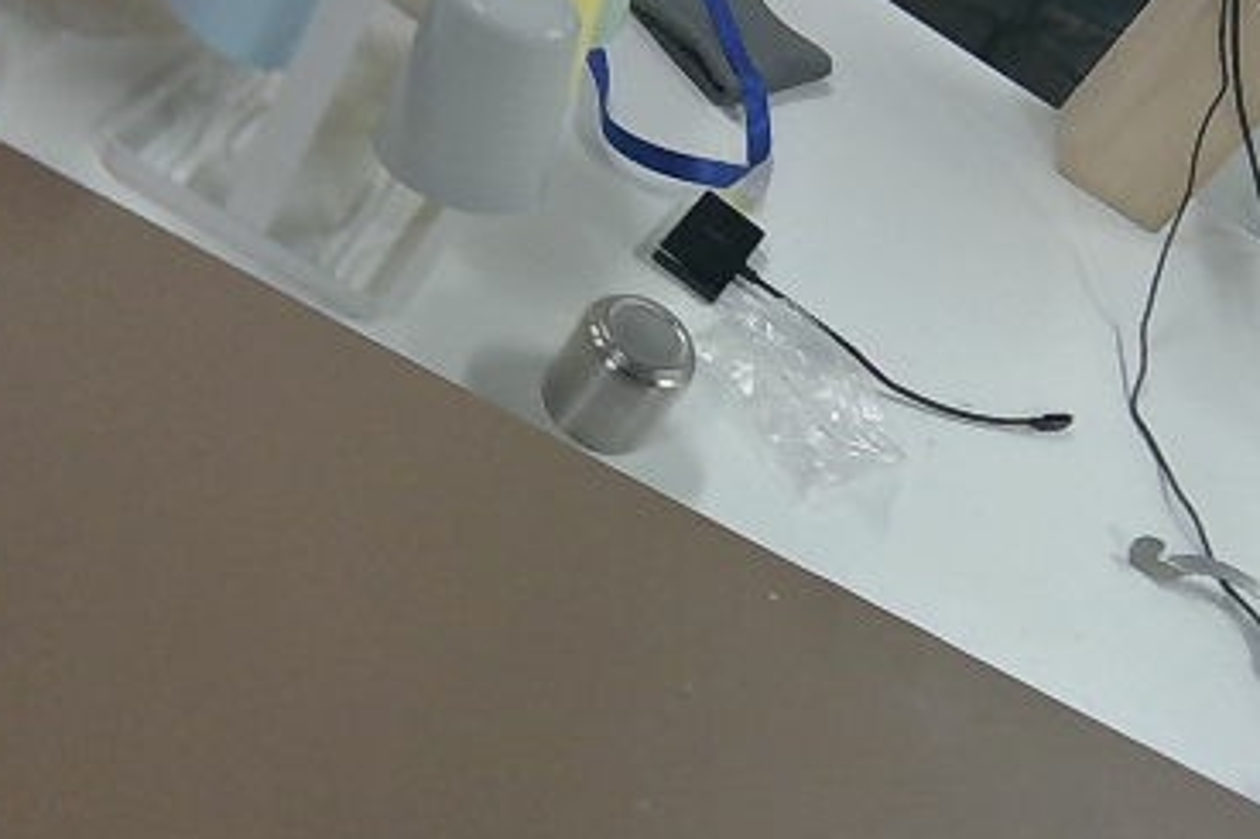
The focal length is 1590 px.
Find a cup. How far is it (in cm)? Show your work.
Pixel: (481, 101)
Endpoints: (409, 57), (566, 116)
Size in the image = √((566 - 409)² + (116 - 57)²) = 168 px
Actual size ≈ 6.8 cm
Depth = focal length · actual size / size in the image = 1590 · 6.8 / 168 = 64.4 cm
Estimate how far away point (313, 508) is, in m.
0.494
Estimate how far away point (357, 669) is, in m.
0.467
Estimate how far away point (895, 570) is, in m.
0.794
